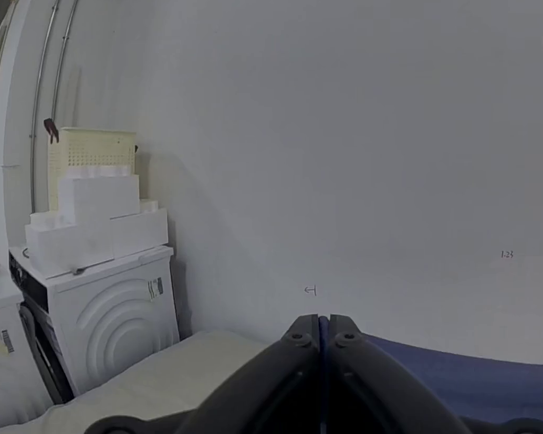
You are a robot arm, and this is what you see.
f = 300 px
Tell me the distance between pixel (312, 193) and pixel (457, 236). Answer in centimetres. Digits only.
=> 48.8
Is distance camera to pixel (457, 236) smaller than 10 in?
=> nope
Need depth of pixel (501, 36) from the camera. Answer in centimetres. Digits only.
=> 58.9
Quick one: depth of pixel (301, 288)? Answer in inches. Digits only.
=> 41.7
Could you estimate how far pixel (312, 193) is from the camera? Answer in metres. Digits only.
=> 0.988
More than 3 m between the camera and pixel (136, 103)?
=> nope
